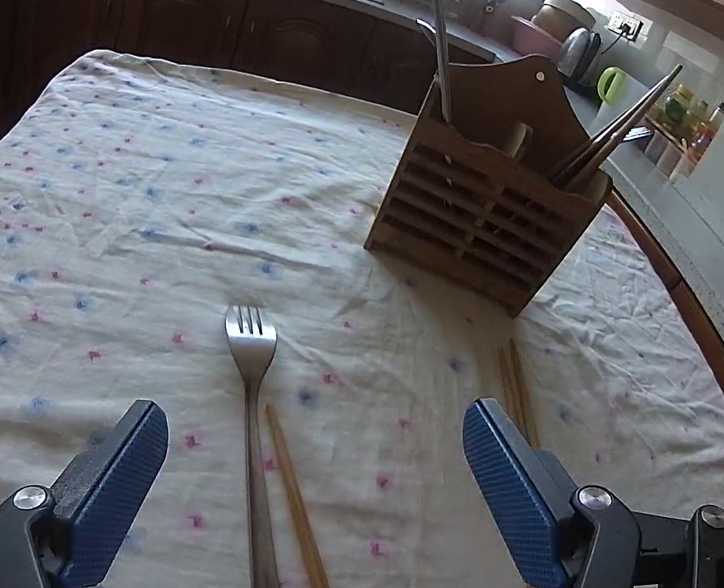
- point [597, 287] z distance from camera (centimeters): 47.1
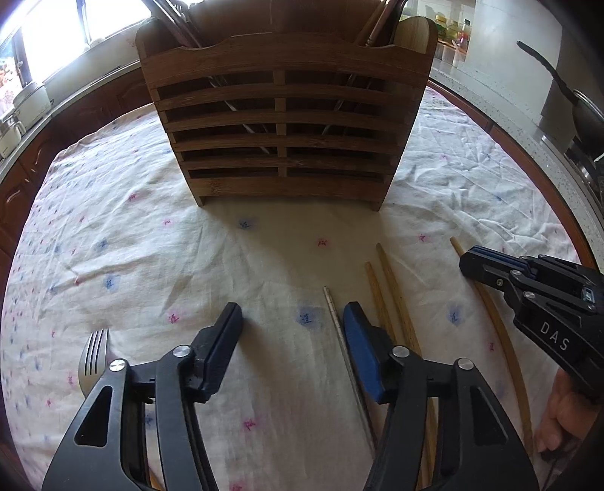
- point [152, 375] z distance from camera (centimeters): 6.5
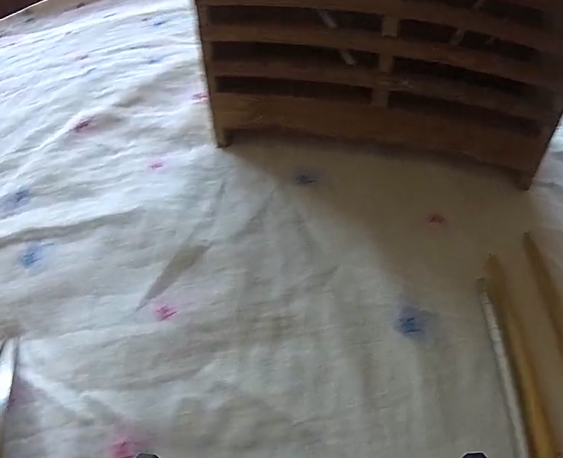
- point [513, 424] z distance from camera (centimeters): 11.6
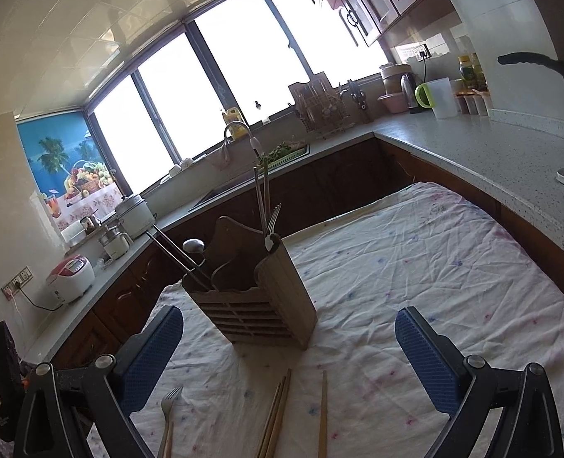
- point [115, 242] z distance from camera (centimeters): 140.5
